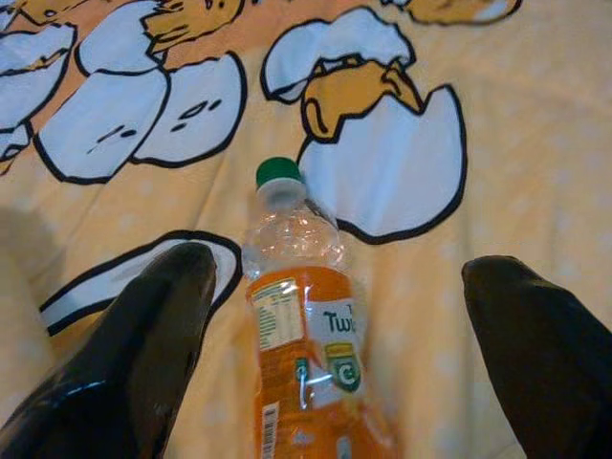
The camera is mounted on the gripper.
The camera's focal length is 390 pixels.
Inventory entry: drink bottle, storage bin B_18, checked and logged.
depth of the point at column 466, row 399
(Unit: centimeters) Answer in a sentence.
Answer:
Its depth is about 17.2 cm.
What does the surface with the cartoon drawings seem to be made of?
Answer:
It seems to be made of fabric.
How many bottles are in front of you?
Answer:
There is one bottle.
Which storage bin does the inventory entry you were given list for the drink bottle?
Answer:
The entry lists storage bin B_18.
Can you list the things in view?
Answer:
I can see a bottle with an orange label, a patterned cloth underneath it, and my two dark gripper fingers.
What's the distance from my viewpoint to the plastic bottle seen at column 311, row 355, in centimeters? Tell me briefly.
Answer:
Estimated at 16.4 cm.
